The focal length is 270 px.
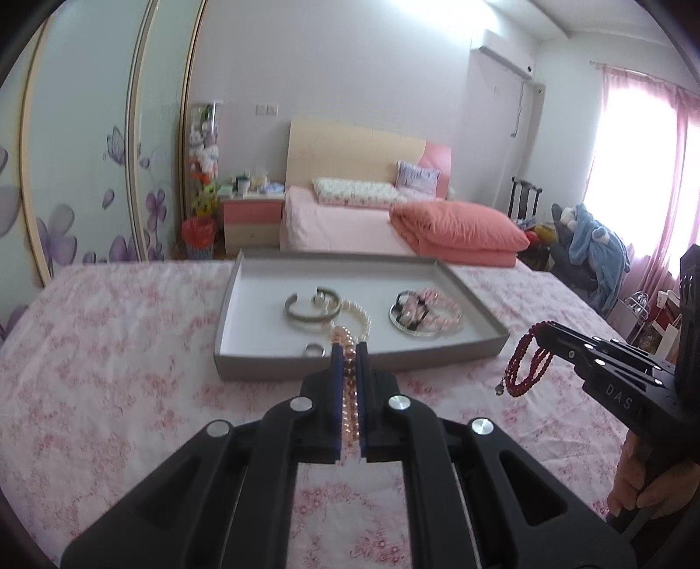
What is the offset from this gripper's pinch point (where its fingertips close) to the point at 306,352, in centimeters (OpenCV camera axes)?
(-4.4, 3.4, 13.7)

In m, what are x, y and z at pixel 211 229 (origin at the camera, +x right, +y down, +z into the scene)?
(-0.989, -0.404, 1.717)

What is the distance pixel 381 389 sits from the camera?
0.08 m

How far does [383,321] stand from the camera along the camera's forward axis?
330mm

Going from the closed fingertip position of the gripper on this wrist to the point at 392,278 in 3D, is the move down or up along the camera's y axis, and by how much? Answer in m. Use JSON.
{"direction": "up", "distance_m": 0.046}

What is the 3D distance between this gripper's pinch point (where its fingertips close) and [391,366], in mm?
137

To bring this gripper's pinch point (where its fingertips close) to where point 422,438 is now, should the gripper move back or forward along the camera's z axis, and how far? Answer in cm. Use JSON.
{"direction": "back", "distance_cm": 7.3}

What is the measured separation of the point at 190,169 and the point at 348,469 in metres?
2.13

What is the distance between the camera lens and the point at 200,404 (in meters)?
0.19

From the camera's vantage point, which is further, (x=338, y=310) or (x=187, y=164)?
(x=187, y=164)

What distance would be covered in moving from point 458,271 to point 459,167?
239.1cm

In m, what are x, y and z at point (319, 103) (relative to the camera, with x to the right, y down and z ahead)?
(-0.241, -1.456, 1.787)

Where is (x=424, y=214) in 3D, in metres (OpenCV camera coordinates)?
(0.376, -0.353, 1.275)

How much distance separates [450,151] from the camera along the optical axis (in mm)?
2261

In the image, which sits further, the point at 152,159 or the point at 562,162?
the point at 562,162

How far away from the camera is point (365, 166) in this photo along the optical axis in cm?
209.8

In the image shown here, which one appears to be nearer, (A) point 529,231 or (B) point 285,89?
(B) point 285,89

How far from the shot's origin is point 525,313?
0.40m

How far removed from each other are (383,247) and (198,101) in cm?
184.9

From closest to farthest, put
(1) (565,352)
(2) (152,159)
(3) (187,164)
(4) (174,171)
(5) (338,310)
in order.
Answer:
(1) (565,352)
(5) (338,310)
(2) (152,159)
(4) (174,171)
(3) (187,164)

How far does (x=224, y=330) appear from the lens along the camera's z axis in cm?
25.4

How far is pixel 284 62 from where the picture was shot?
1.52 meters

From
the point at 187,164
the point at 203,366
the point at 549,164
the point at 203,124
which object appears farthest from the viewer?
the point at 549,164

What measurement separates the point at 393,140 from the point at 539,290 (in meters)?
1.99

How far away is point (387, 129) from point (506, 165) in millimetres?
1555

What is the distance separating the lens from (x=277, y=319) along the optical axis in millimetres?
305

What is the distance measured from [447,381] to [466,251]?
3.774ft
